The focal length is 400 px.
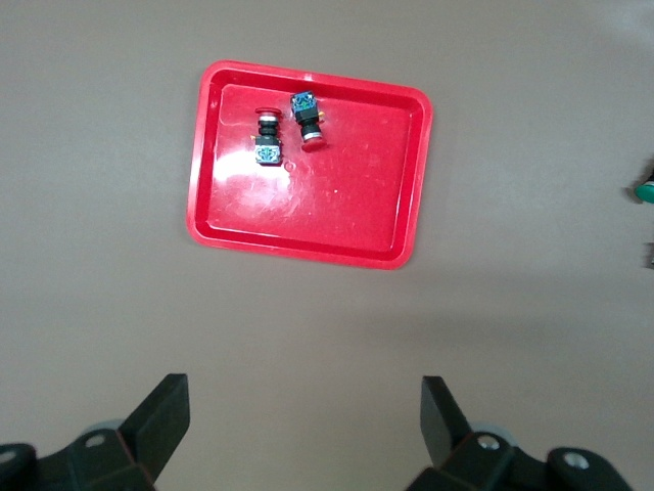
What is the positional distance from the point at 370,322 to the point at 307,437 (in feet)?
0.698

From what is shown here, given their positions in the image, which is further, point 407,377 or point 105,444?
point 407,377

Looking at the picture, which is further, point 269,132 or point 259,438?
point 259,438

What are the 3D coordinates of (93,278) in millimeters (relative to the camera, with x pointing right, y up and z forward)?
(-360, -44, 599)

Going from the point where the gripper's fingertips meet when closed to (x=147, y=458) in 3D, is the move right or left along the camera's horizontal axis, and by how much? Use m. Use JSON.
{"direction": "left", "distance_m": 0.045}

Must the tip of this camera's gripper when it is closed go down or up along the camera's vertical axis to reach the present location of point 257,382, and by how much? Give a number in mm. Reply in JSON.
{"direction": "down", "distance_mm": 146}

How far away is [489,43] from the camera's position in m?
0.589

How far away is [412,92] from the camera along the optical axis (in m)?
0.562

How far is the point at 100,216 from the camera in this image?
59.1 cm

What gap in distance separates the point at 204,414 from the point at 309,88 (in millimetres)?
525

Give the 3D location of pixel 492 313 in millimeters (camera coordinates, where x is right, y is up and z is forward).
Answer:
(257, -101, 627)

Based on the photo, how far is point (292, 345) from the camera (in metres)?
0.620

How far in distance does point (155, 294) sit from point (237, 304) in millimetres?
126

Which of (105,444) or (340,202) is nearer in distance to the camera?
(105,444)

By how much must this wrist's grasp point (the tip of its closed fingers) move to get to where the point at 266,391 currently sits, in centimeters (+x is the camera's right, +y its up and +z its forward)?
(-9.1, -16.1, 46.1)

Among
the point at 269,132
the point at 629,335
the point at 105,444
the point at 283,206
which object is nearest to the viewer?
the point at 105,444

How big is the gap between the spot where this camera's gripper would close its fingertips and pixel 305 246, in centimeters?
43.6

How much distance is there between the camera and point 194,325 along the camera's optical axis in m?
0.611

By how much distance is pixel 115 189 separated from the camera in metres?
0.588

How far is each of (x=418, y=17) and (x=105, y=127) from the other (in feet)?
1.606

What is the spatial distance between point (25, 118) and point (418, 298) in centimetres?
64.4

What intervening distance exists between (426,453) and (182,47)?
0.734 m

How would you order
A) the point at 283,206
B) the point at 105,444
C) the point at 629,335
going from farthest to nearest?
the point at 629,335
the point at 283,206
the point at 105,444

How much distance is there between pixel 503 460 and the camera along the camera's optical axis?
0.097m

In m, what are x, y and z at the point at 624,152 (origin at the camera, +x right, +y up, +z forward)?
(0.461, 0.151, 0.613)

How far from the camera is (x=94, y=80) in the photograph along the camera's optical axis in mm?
572

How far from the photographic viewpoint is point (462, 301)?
24.56 inches
